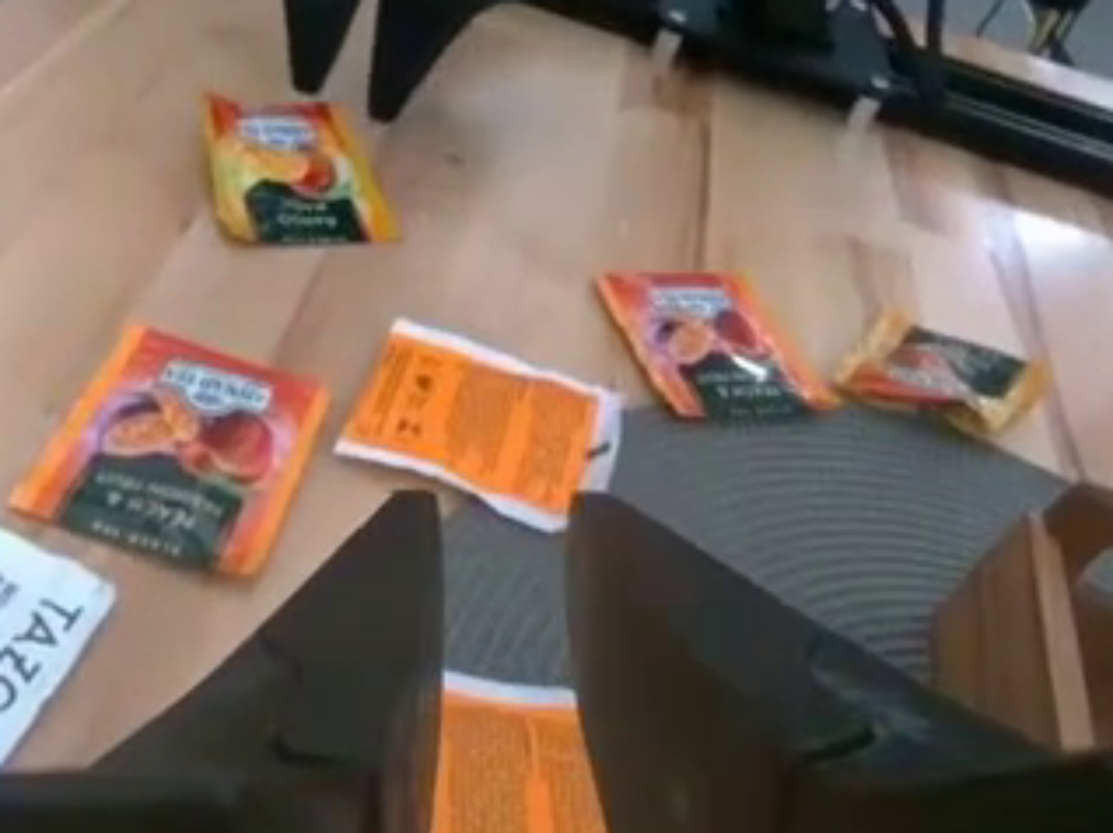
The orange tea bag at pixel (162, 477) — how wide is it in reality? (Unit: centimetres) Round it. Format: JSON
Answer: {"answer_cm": 6}
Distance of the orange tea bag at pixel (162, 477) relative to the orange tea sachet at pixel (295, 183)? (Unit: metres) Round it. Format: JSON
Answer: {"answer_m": 0.15}
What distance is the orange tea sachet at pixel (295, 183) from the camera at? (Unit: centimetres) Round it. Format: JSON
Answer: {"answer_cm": 42}
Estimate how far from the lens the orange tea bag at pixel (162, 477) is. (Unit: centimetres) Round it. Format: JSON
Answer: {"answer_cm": 30}
